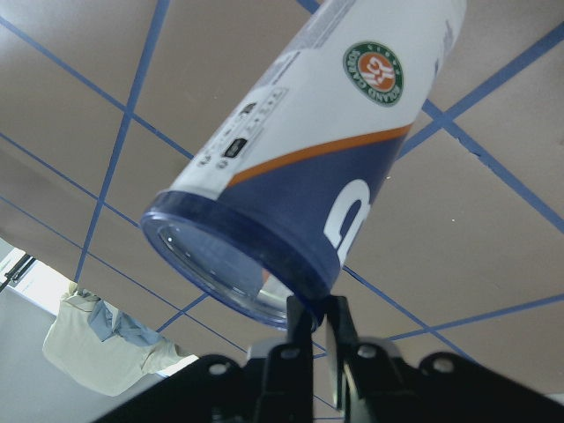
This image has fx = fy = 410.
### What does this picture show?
A dark gripper is at the rim of a white and blue cylindrical container above a tiled surface, with some crumpled cloth off to the side.

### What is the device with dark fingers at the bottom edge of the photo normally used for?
It is used for gripping and picking up objects.

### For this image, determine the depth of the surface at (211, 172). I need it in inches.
I'd say 5.2 inches.

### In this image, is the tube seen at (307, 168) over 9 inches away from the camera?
no

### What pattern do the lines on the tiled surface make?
The blue lines form a grid between the beige tiles.

